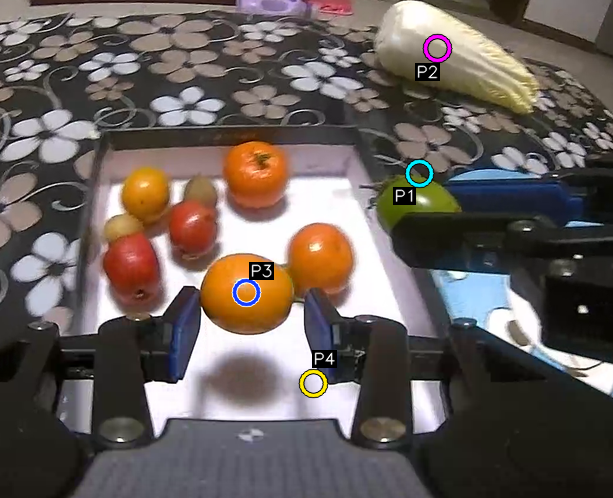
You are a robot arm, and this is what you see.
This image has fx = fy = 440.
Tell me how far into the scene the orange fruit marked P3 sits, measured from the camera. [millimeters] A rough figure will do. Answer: The camera sees the orange fruit marked P3 at a depth of 150 millimeters.
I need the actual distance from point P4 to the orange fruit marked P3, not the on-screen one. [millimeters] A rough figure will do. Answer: Measured in 3D, the distance from point P4 to the orange fruit marked P3 is 91 millimeters.
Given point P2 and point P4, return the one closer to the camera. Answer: Between point P2 and point P4, the one closer to the camera is point P4.
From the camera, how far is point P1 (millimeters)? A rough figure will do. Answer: Looking through the camera, point P1 is about 354 millimeters away.
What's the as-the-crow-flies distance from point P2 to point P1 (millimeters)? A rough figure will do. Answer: Point P2 and point P1 are 157 millimeters apart.
